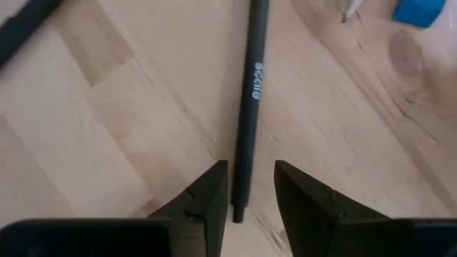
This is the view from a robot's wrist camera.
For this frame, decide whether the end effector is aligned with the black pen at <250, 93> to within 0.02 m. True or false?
false
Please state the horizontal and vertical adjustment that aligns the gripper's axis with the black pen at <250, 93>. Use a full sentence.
It's 0.002 m left and 0.031 m up in the gripper's frame.
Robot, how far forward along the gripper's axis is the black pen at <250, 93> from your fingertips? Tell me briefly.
That'd be 0.023 m.
